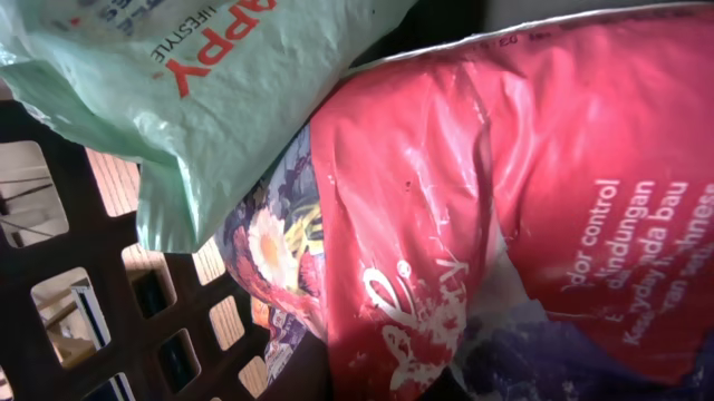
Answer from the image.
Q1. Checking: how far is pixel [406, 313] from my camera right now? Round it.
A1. Approx. 0.07 meters.

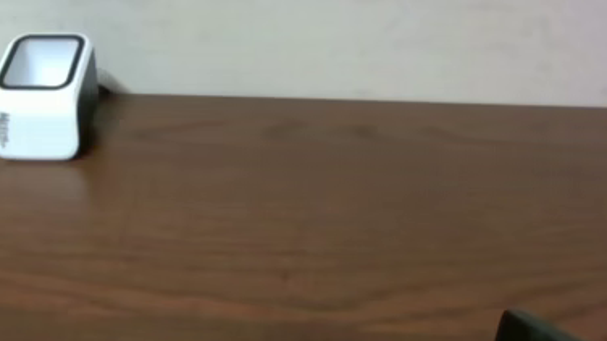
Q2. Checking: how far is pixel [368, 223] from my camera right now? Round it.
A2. Approx. 0.41 meters.

